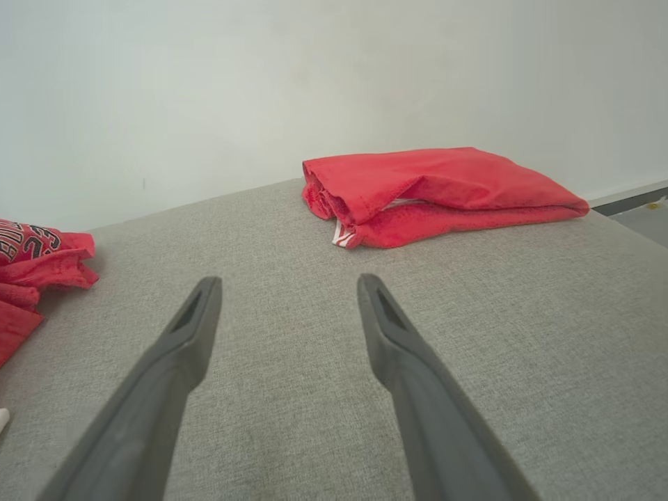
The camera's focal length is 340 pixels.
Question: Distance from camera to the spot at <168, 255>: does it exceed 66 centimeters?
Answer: nope

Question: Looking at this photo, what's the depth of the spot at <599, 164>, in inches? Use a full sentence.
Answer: From the viewpoint of this photo, the spot at <599, 164> is 30.5 inches away.

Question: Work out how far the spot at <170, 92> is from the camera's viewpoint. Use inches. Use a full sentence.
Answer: Measured from the camera, the spot at <170, 92> is 19.9 inches away.

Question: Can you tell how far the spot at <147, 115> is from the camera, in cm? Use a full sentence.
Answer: From the lens, the spot at <147, 115> is about 51.1 centimeters away.

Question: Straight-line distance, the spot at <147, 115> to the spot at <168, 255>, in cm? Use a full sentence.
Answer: The direct distance between the spot at <147, 115> and the spot at <168, 255> works out to 32.4 centimeters.

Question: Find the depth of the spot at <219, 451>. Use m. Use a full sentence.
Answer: The distance between the lens and the spot at <219, 451> is 0.154 meters.

